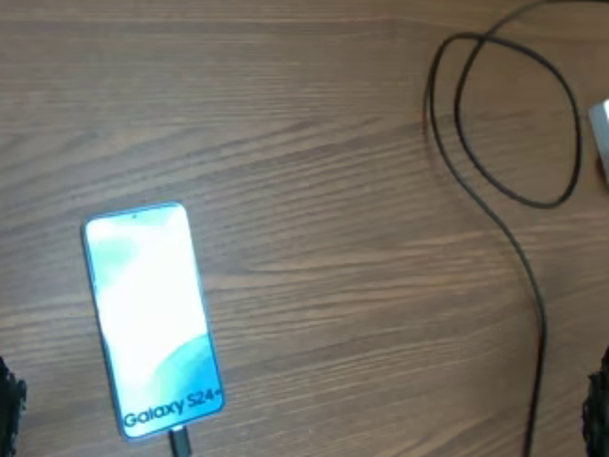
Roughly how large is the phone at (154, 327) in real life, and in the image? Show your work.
True span ≈ 15.7 cm
Endpoints: (130, 209), (174, 425)
Apparent span = √((174 - 130)² + (425 - 209)²) = 220 px
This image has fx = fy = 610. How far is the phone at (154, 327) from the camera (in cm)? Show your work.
Distance from the camera = focal length · true span / apparent span = 610 · 15.7 / 220 = 43.5 cm
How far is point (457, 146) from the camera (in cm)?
60.2
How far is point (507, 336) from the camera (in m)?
0.574
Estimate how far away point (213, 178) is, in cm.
49.0
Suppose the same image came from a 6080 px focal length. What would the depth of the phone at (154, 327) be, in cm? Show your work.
Distance from the camera = focal length · true span / apparent span = 6080 · 15.7 / 220 = 433.9 cm
